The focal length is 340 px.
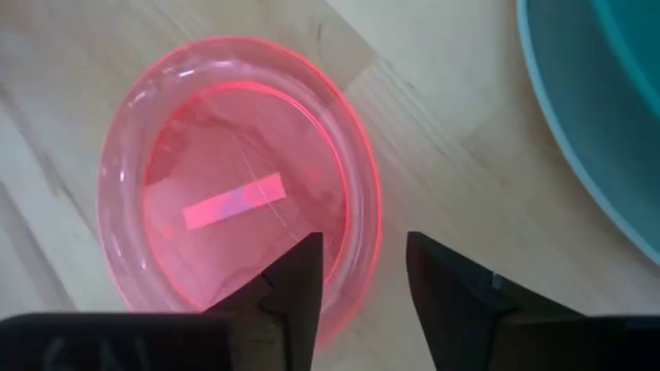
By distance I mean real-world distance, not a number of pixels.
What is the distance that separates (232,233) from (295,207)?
0.038 meters

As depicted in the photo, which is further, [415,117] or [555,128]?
[415,117]

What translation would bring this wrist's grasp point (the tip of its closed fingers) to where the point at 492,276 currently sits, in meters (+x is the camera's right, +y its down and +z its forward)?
(0.025, 0.001, -0.036)

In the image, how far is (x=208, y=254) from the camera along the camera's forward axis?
0.174 metres

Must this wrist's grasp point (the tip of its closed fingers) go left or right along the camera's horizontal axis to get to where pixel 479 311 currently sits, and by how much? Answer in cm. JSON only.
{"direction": "right", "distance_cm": 1.7}

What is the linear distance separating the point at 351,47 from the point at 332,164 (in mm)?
51

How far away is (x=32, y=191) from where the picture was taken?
0.221 m

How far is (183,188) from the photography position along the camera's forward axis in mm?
178

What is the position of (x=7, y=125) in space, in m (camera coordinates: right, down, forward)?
(-0.221, -0.043, 0.227)

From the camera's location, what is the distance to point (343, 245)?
14.8cm

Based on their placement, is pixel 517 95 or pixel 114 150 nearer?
pixel 517 95

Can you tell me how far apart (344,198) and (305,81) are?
56mm

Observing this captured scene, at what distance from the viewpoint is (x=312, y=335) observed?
0.282ft

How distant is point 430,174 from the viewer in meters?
0.135

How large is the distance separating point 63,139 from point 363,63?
19.5cm

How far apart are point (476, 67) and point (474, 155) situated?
3.3 cm

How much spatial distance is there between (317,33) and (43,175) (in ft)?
0.664

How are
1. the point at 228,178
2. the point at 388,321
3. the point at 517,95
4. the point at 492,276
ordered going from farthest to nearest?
1. the point at 228,178
2. the point at 388,321
3. the point at 517,95
4. the point at 492,276

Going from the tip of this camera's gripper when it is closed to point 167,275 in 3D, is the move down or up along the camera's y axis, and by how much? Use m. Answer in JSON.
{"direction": "down", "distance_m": 0.030}

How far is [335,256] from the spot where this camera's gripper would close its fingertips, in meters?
0.043

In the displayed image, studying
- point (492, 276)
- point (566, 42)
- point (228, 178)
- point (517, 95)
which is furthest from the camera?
point (228, 178)

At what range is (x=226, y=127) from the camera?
0.547 feet

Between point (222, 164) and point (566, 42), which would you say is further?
point (222, 164)

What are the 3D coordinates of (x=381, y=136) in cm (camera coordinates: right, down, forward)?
(2.1, -2.2, 14.1)

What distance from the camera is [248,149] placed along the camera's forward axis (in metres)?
0.163

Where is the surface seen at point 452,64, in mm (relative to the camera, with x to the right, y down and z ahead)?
(47, -49, 130)

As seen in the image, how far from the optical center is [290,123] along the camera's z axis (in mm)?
155
